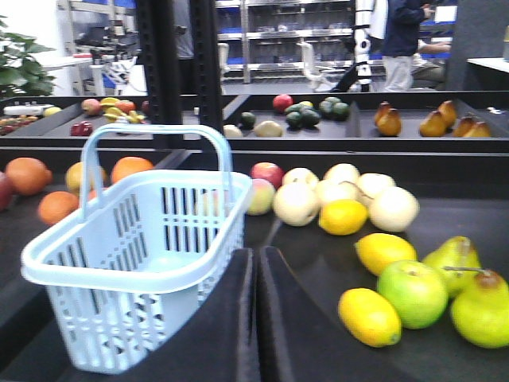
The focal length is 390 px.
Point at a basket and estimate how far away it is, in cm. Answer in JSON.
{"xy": [141, 264], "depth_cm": 62.0}
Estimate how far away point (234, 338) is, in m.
0.07
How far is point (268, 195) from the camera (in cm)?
79.5
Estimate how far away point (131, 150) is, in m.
1.05
